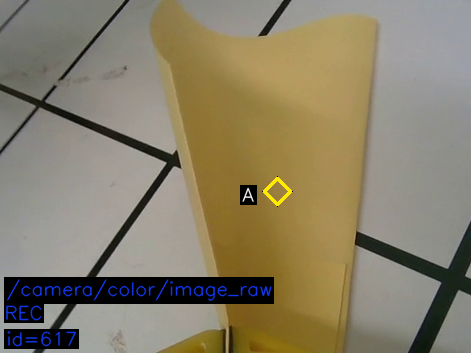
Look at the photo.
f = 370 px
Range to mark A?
about 121 mm

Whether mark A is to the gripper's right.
yes

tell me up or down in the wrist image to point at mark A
up

